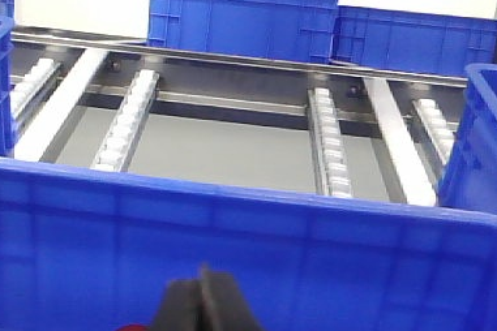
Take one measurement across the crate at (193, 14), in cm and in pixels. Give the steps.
True size ≈ 39.3 cm
Edge pixels: (150, 11), (333, 30)
Size in pixels = √((333 − 150)² + (30 − 11)²) = 184 px
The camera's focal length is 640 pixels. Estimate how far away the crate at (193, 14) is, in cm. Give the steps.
Distance = focal length × true size / size in pixels = 640 × 39.3 / 184 = 136.7 cm
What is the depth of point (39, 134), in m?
0.802
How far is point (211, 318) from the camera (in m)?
0.096
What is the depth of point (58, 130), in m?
0.825
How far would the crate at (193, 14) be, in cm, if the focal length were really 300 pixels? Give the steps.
Distance = focal length × true size / size in pixels = 300 × 39.3 / 184 = 64.1 cm
